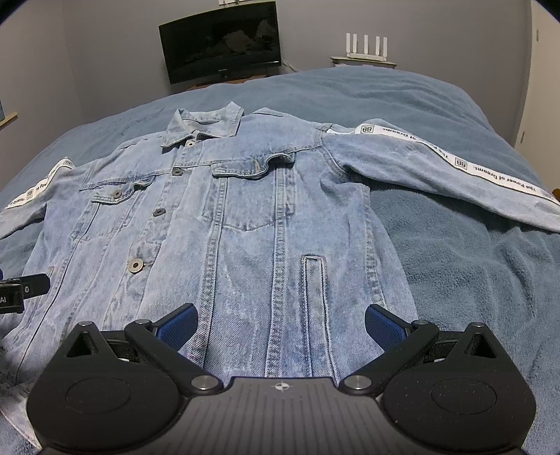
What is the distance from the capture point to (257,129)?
1.597 ft

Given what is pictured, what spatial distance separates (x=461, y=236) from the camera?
26.7cm

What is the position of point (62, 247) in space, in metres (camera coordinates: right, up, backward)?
(-0.331, -0.007, -0.304)

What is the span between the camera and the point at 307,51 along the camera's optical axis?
57.36 inches

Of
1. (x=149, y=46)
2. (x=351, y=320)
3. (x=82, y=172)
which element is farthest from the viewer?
(x=149, y=46)

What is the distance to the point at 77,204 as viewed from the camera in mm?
379

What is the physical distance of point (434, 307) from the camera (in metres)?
0.220

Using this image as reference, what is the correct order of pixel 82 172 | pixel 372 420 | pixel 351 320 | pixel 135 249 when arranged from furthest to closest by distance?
pixel 82 172, pixel 135 249, pixel 351 320, pixel 372 420

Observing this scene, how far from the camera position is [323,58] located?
58.38 inches

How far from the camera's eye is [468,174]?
331mm

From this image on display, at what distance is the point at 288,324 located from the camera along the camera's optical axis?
22.7 cm

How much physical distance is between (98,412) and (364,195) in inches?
12.86

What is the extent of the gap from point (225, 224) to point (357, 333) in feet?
0.641

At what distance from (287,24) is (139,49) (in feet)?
3.651

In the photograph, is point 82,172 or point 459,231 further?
point 82,172

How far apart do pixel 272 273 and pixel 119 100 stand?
2.259 meters

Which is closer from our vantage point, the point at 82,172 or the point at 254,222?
the point at 254,222

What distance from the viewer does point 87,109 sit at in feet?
5.470

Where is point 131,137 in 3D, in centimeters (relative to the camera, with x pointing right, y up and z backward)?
(-39.9, 28.6, -59.7)

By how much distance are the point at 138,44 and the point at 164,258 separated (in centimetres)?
210.6

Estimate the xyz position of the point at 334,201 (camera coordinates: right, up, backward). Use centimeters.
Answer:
(7.0, 5.3, -32.8)

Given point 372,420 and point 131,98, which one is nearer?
point 372,420

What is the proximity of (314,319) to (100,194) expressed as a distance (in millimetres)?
420
